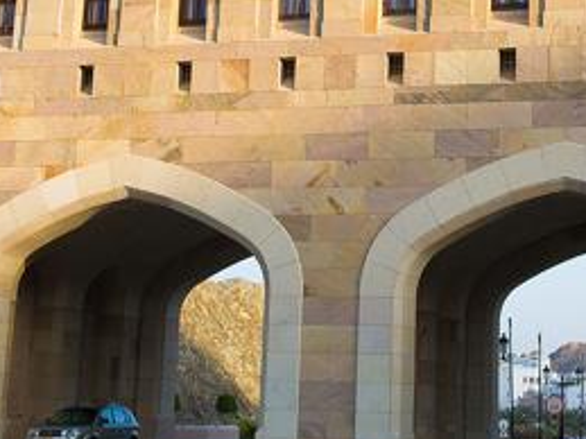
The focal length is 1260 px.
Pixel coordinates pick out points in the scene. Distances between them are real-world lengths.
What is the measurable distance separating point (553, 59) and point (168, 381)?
1725 centimetres

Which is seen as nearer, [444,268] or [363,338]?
[363,338]

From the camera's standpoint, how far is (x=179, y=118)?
28.4 m

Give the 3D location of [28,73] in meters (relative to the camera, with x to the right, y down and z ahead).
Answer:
(-6.13, -3.41, 29.80)

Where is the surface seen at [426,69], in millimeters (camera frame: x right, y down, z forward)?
(2865, -3234, 26848)

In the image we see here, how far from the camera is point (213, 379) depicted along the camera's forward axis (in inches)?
2857

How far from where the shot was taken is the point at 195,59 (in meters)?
28.5

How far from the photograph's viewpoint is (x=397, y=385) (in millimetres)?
26022

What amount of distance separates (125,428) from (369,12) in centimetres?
1122

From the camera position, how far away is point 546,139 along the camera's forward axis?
2557 cm

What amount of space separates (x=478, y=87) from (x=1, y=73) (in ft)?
37.3

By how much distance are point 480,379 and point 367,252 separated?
12131 mm

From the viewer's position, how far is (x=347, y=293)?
26.4m

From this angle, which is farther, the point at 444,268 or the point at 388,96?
the point at 444,268

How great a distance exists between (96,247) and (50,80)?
5.55 meters

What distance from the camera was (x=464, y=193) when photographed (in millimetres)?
25869

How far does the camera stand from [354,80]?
27280mm

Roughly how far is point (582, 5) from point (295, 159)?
699 centimetres

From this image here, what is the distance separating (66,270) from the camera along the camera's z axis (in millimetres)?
33605

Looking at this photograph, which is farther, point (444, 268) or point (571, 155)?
point (444, 268)

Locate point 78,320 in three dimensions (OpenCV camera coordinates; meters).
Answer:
(-5.66, 2.63, 34.45)
